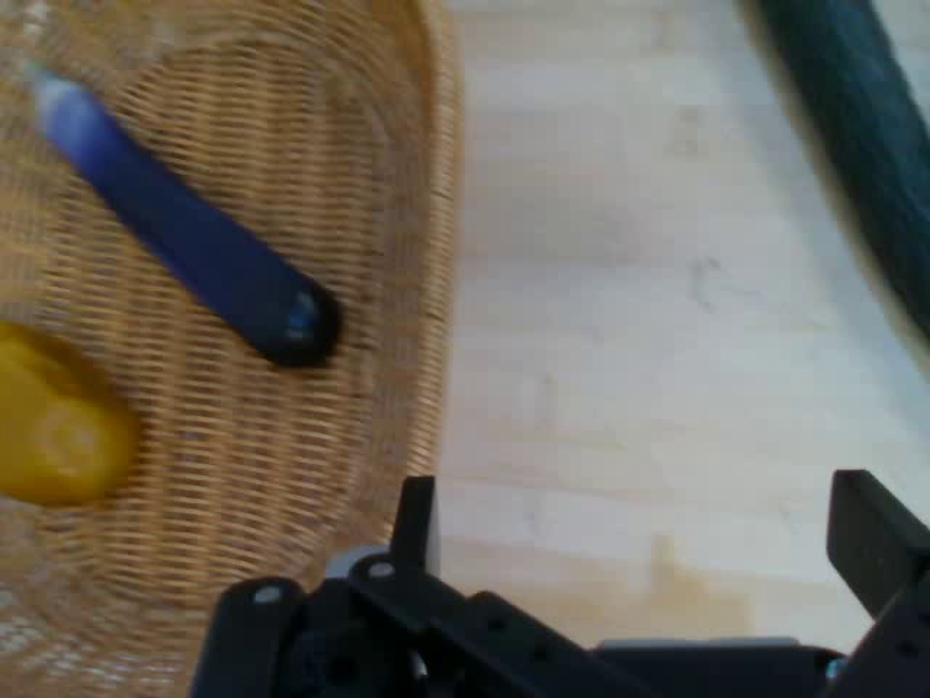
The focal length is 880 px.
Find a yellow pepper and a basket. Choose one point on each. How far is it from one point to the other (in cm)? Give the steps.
Yellow pepper: at (69, 432), depth ~ 35.4 cm
Basket: at (305, 115), depth ~ 41.8 cm
Difference in the image plane ~ 16.6 cm
Depth difference = 41.8 - 35.4 = 6.4 cm
Total distance = sqrt(difference in the image plane**2 + depth difference**2) = sqrt(16.6**2 + 6.4**2) = 17.8 cm
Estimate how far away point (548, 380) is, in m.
0.382
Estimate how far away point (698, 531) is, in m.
0.355
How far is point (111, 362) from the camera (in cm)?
40.3
